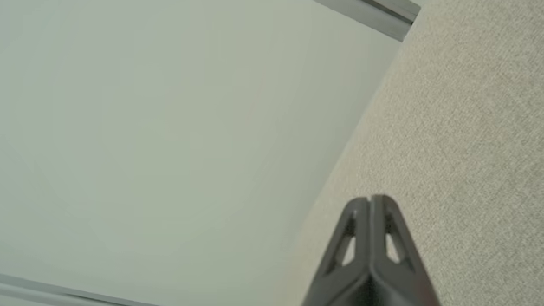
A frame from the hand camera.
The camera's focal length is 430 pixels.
Point x=367, y=8 or point x=135, y=151: which one is farther away from the camera? Tell me briefly. Answer: The more distant is point x=135, y=151.
Taking depth into account, what's the distance between point x=135, y=151 and point x=295, y=196? Roughly is fine. Tell me briefly. Answer: My estimate is 15 inches.
Ranking point x=501, y=46 and point x=280, y=84 by distance from the camera, which comes out farther? Tell me briefly. Answer: Point x=280, y=84 is further.
Can you see whether point x=502, y=134 or point x=295, y=196 is farther from the camera? Tell me briefly. Answer: Point x=295, y=196 is more distant.
